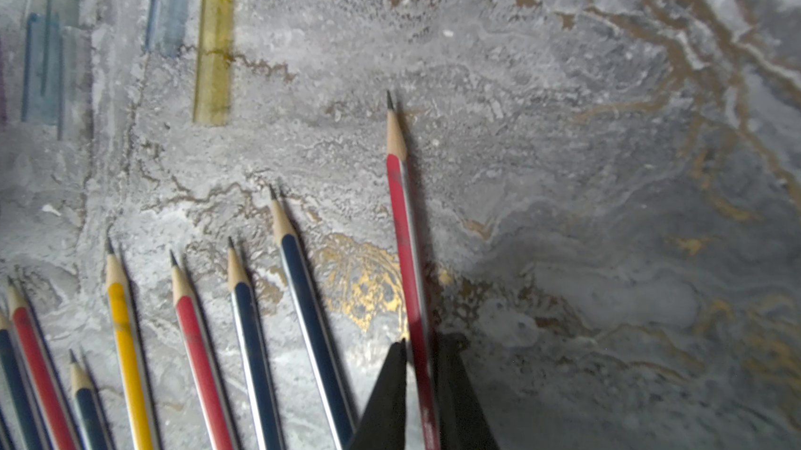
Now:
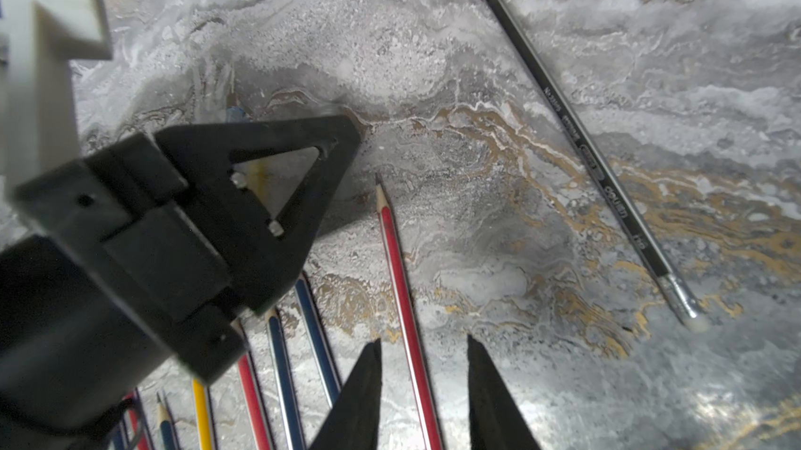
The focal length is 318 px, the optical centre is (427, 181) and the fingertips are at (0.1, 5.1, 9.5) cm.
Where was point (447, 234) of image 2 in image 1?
[558, 205]
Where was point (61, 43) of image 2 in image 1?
out of view
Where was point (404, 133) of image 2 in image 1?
[496, 12]
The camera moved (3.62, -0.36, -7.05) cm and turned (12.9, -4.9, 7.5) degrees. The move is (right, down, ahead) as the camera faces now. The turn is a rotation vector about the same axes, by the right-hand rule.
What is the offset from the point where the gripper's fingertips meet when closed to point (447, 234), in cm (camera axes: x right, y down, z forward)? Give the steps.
Match in image 1: (558, 205)
Lens distortion: small
Corrected for the turn = (558, 205) rotated by (-12.9, 4.9, -7.5) degrees = (604, 261)
Shift in x = 604 - 447 = 157 px
Pixels from centre = 604 - 427 = 177 px
Depth = (focal length · move right - pixels from centre · move ahead) / shift = (318 · 3.62 - 177 · (-7.05)) / 157 = (1151.16 - (-1247.85)) / 157 = 2399.01 / 157 = 15.3 cm
Right of the camera ≈ 1.0 cm
Down from the camera ≈ 2.4 cm
Offset = (right, down, depth) - fingertips = (1.0, 2.4, 15.3) - (0.1, 5.1, 9.5) = (0.9, -2.7, 5.8) cm
Between the fingers? no
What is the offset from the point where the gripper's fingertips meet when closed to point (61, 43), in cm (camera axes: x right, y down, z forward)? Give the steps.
Match in image 1: out of view, so can't triangulate
Depth by eye ≈ 10.6 cm
Right of the camera ≈ -12.3 cm
Down from the camera ≈ -4.3 cm
Offset = (right, down, depth) - fingertips = (-12.3, -4.3, 10.6) - (0.1, 5.1, 9.5) = (-12.4, -9.4, 1.1) cm
Between the fingers? no
